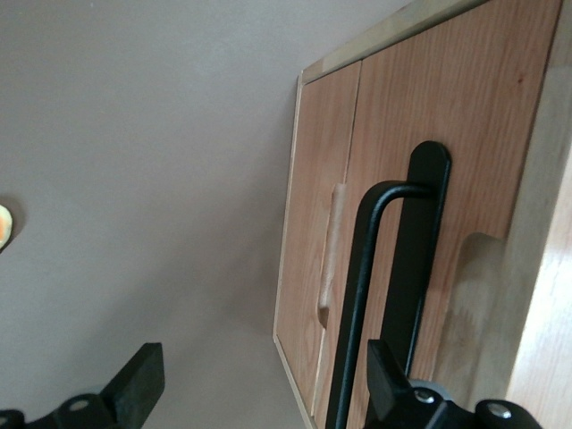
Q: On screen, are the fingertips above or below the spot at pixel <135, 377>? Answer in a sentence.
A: In the image, the fingertips are above the spot at pixel <135, 377>.
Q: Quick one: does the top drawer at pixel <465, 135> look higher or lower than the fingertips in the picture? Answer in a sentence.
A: In the picture, the top drawer at pixel <465, 135> appears higher than the fingertips.
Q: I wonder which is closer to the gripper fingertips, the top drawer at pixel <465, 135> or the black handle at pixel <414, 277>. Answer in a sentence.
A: Comparing the top drawer at pixel <465, 135> with the black handle at pixel <414, 277>, the fingertips are nearer to the black handle.
